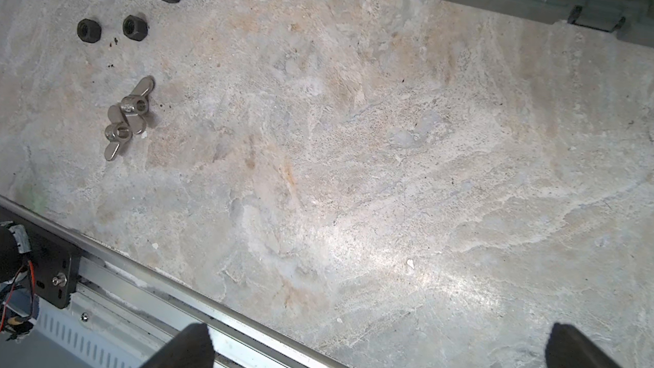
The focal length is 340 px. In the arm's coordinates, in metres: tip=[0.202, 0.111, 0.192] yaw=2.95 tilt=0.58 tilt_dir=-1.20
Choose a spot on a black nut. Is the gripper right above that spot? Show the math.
Black nut: pixel (136, 26)
Going straight down, the gripper lands at: (449, 219)
Gap right in the image: about -0.310 m
Gap up in the image: about 0.169 m
Image right, in the arm's axes = (cos(yaw), sin(yaw)) = (cos(2.95), sin(2.95)) = (-0.982, 0.190)
Image up, in the arm's axes = (-sin(yaw), cos(yaw)) = (-0.190, -0.982)
Move = gap right * image right + gap up * image up = -0.310 * (-0.982, 0.190) + 0.169 * (-0.190, -0.982) = (0.272, -0.225) m
New position = tip + move = (0.202, 0.111) + (0.272, -0.225) = (0.474, -0.114) m
Length of the move = sqrt(0.272^2 + (-0.225)^2) = 0.353 m
Lined up (within 0.02 m)? 0.353 >= 0.02, so no
